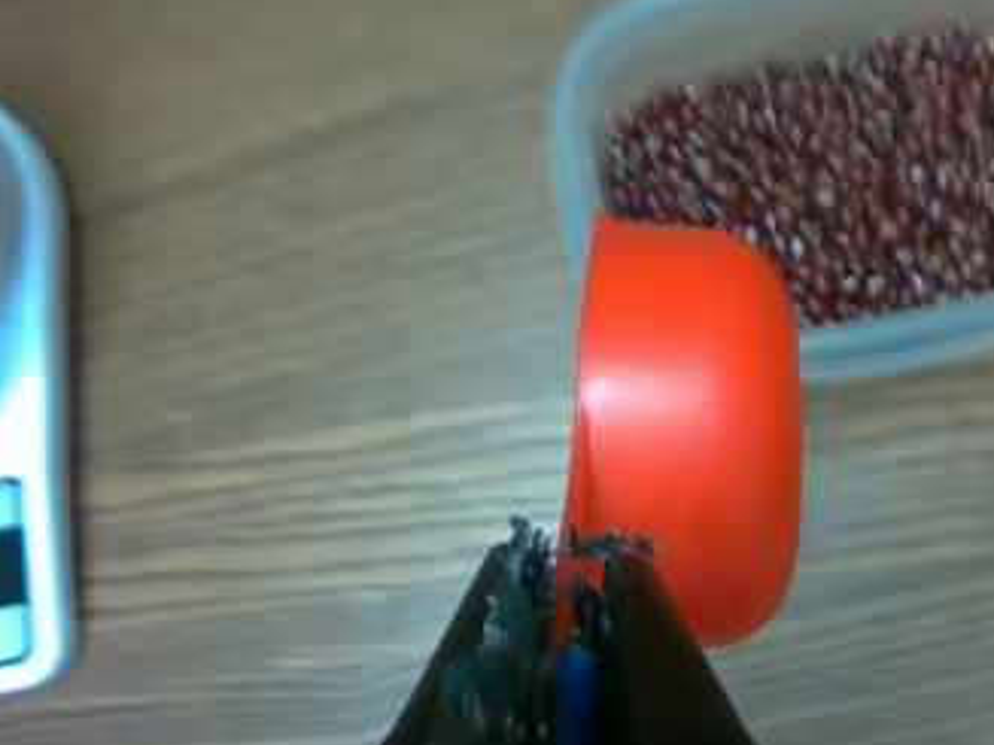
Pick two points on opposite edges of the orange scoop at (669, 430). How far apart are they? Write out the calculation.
True size ~ 2.8 cm
Edge pixels: (575, 422), (799, 443)
Apparent size = sqrt((799 - 575)**2 + (443 - 422)**2) = 225 px
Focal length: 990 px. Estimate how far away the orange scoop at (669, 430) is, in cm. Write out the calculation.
Depth = focal length * true size / apparent size = 990 * 2.8 / 225 = 12.3 cm
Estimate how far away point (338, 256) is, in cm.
34.5
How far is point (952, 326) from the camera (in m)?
0.248
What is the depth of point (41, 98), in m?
0.380
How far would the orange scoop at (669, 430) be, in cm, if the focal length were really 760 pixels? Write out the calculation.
Depth = focal length * true size / apparent size = 760 * 2.8 / 225 = 9.5 cm
